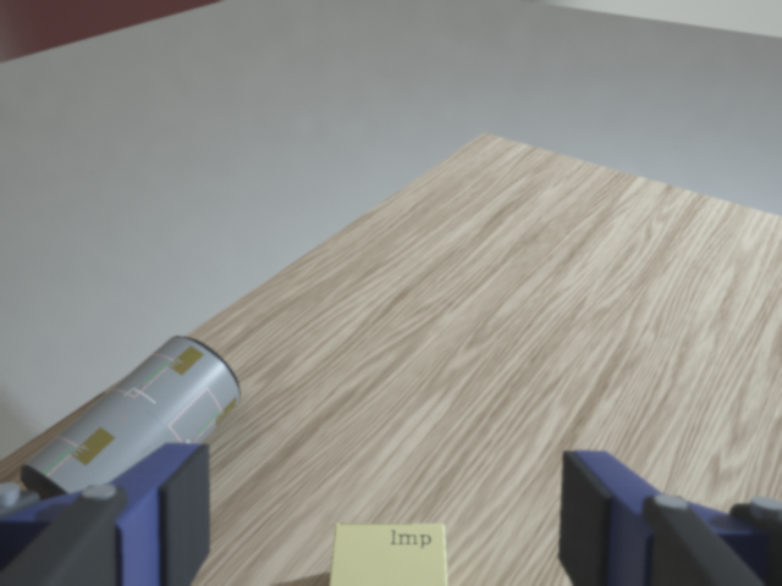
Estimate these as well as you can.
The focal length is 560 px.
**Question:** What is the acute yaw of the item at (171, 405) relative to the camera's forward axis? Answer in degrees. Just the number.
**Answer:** 31

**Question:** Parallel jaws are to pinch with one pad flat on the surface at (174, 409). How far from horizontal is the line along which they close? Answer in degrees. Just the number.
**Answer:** 42

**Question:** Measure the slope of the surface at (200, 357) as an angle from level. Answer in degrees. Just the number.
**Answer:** 26

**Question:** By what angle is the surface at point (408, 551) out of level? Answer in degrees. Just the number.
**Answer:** 0

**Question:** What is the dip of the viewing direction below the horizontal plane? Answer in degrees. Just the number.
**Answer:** 41

